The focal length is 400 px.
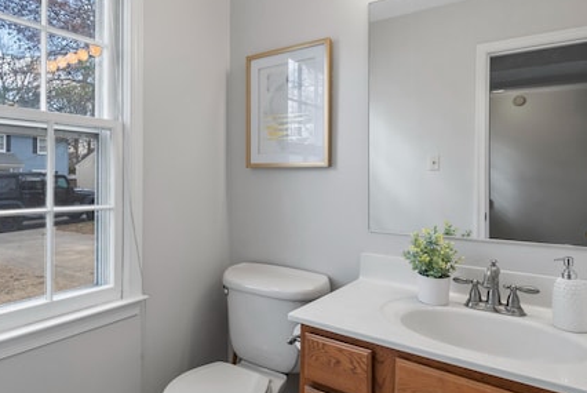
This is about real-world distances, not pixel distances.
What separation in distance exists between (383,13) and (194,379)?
5.32ft

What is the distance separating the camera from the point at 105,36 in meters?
1.51

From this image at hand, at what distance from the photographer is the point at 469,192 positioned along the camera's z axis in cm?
151

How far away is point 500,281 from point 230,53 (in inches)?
62.3

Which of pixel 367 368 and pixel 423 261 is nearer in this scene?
pixel 367 368

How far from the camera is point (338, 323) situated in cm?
119

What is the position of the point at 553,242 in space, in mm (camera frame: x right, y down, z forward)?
(819, 144, 1394)

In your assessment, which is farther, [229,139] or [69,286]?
[229,139]

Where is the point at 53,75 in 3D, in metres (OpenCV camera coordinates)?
(-0.88, -0.44, 1.36)

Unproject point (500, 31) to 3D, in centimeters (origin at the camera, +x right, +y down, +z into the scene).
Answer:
(69, -56, 144)

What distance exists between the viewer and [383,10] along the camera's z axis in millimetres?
1622

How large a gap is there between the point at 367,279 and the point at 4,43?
5.18ft

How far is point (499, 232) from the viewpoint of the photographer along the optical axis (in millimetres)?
1467

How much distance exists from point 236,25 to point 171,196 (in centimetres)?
96

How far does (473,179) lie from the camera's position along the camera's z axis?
1.50 meters

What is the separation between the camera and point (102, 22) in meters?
1.51

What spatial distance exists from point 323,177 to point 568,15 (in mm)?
976

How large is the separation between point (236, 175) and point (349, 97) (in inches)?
27.6

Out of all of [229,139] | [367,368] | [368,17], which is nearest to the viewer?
[367,368]

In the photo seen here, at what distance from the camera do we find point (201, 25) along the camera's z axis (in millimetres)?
1887

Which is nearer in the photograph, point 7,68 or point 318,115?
point 7,68

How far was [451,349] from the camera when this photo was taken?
1052mm

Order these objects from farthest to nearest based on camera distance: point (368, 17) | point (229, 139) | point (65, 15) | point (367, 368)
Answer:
1. point (229, 139)
2. point (368, 17)
3. point (65, 15)
4. point (367, 368)
